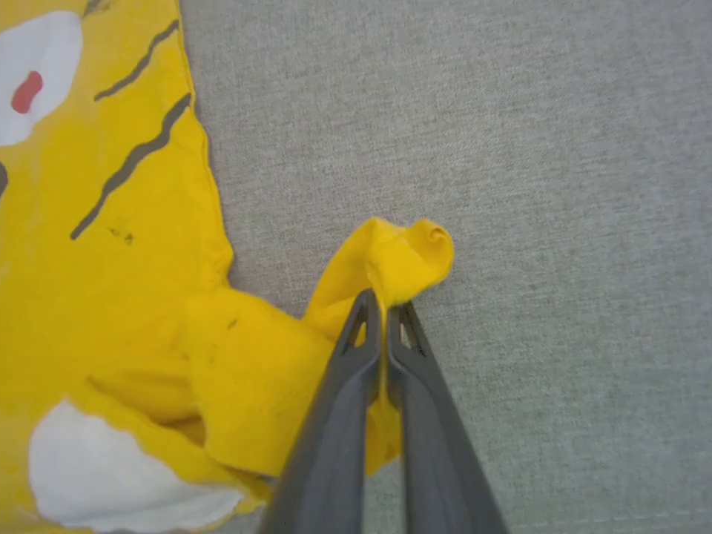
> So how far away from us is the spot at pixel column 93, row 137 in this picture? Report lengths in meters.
Approximately 0.151 m
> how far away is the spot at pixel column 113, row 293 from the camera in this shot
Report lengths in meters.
Approximately 0.136 m
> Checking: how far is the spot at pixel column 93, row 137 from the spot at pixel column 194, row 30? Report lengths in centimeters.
Approximately 6.1 cm
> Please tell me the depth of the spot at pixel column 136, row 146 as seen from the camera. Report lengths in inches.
Approximately 5.7 in
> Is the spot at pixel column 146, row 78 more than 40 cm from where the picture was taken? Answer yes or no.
No
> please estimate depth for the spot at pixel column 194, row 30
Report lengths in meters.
Approximately 0.147 m
